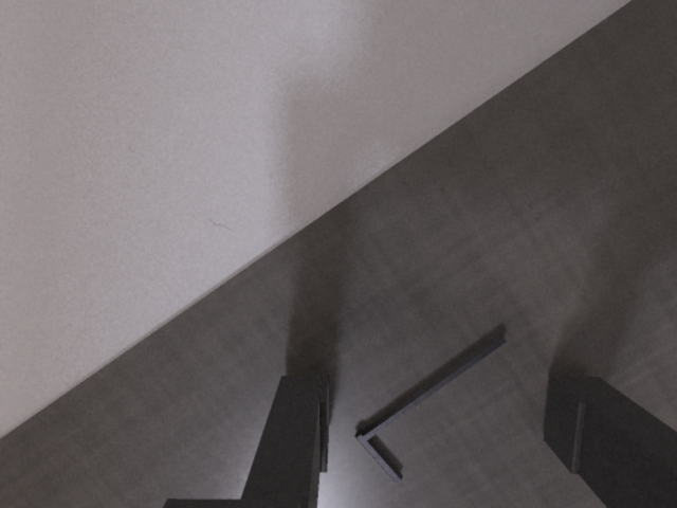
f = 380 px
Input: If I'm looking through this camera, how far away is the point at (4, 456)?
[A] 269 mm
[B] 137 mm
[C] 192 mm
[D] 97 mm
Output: [B] 137 mm
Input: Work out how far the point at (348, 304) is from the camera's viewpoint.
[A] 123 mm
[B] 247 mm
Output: [A] 123 mm
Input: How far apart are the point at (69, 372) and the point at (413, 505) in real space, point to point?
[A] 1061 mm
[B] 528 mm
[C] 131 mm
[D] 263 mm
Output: [C] 131 mm
